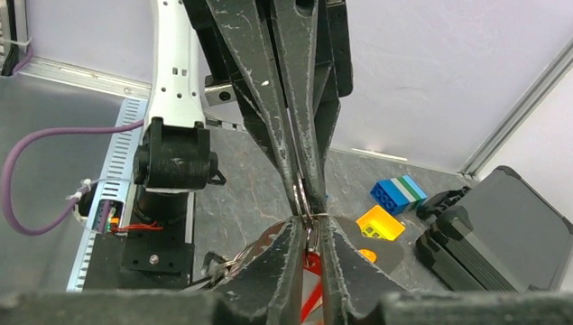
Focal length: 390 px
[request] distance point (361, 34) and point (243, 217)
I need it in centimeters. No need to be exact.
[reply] 41
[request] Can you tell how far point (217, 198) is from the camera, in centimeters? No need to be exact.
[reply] 60
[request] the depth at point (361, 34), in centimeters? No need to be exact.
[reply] 74
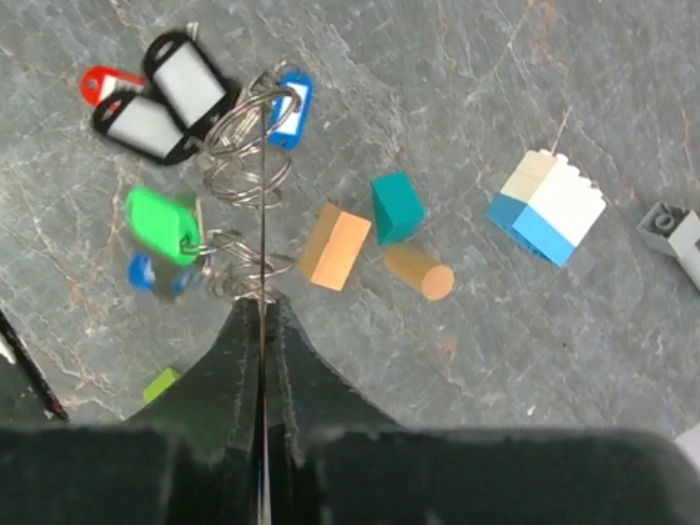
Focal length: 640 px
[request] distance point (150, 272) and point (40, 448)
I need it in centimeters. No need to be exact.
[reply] 36
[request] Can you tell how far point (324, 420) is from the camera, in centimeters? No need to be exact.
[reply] 8
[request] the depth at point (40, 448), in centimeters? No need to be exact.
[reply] 3
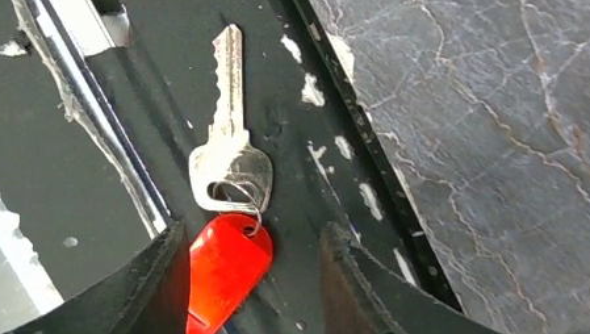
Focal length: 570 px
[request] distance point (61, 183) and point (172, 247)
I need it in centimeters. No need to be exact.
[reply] 7
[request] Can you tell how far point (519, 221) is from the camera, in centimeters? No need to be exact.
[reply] 15
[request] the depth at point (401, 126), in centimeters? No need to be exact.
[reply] 15
